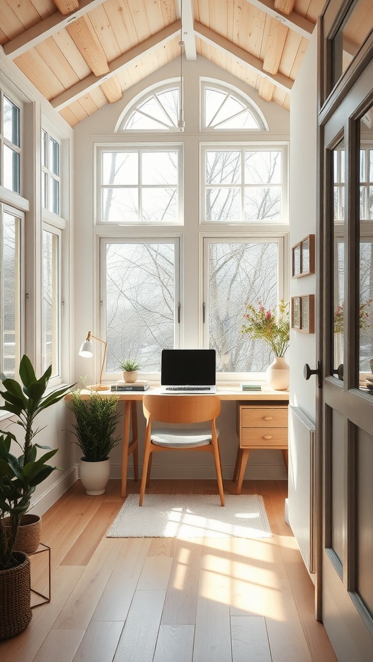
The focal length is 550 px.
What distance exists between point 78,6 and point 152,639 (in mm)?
3379

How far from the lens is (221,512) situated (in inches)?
144

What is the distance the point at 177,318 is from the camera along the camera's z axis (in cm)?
455

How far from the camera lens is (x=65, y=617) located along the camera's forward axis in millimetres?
2352

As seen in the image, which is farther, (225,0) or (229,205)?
(229,205)

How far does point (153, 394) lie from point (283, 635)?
5.96 ft

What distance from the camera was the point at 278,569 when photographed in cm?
283

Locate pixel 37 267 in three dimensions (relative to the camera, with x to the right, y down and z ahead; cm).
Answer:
(-98, -42, 364)

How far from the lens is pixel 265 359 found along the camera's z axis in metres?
4.56

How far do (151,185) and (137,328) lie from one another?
1.19 meters

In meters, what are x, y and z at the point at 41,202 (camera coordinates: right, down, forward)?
(-0.98, -0.87, 3.74)

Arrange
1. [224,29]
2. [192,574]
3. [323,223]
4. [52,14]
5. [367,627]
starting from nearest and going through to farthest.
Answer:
[367,627]
[323,223]
[192,574]
[52,14]
[224,29]

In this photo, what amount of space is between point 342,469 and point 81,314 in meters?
3.04

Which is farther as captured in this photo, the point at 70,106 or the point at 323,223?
the point at 70,106

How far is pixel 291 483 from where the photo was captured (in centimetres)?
316

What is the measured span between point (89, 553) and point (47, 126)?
2.93 meters

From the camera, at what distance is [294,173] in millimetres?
3318

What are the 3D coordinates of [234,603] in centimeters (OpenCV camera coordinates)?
(21, 122, 247)

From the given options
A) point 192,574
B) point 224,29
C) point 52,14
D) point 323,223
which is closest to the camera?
point 323,223

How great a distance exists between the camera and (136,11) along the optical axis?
368 cm

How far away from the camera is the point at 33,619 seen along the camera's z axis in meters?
2.34

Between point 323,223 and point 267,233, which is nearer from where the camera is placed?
point 323,223

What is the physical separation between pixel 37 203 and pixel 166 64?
1.84 meters
